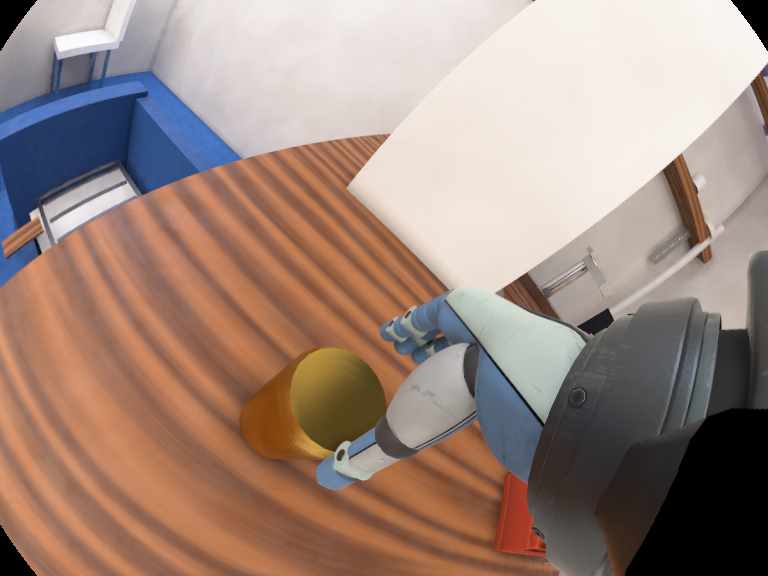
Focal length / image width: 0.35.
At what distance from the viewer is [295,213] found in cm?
37.7

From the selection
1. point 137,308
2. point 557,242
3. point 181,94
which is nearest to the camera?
point 137,308

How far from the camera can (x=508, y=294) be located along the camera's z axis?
81.7cm

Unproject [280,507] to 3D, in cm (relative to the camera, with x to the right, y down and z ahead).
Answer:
(-8.8, 18.8, 16.7)

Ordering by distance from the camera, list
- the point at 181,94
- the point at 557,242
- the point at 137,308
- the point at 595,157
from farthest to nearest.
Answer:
the point at 181,94, the point at 557,242, the point at 595,157, the point at 137,308

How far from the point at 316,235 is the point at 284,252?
7.0 centimetres

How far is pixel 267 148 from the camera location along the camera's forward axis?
1514 millimetres

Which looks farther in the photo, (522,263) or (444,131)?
(522,263)

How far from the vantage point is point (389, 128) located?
1248mm

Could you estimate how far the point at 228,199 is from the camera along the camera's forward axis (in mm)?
306

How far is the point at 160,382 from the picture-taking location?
0.529 feet

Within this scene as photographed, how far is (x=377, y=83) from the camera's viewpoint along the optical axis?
112.3cm

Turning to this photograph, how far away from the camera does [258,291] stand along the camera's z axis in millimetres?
274

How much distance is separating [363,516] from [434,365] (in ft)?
0.797

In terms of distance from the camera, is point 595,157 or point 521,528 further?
point 595,157

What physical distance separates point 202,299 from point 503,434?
26.9 centimetres

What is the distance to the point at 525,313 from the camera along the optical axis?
7.6cm

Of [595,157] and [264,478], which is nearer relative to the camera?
[264,478]

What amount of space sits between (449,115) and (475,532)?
639 millimetres

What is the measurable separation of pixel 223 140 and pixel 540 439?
2257 millimetres

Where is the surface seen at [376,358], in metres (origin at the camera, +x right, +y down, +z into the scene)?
(-0.009, 0.088, 0.333)

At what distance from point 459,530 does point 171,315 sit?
1.381ft

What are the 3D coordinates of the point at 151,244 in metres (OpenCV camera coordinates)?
(-0.241, -0.045, 0.207)
